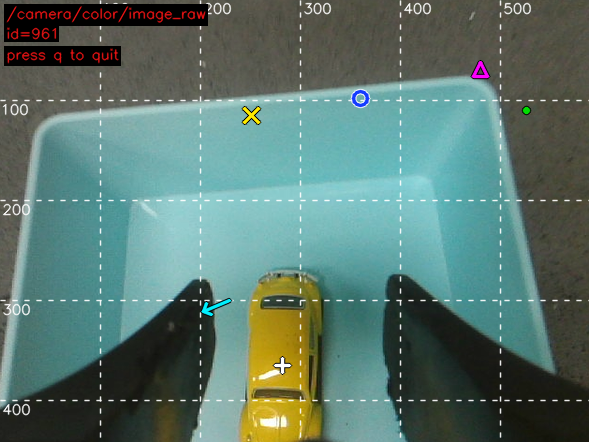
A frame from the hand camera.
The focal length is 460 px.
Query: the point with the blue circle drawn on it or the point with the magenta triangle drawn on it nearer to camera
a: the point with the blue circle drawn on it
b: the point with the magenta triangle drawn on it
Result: a
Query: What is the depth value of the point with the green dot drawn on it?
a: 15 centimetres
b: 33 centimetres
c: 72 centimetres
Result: b
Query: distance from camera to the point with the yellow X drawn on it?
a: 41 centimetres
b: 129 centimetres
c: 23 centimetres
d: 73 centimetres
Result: c
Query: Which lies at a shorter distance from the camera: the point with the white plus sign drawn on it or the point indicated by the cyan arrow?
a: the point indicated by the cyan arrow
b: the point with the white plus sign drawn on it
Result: a
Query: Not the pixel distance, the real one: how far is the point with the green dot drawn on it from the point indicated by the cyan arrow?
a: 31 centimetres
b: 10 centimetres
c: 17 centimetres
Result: a
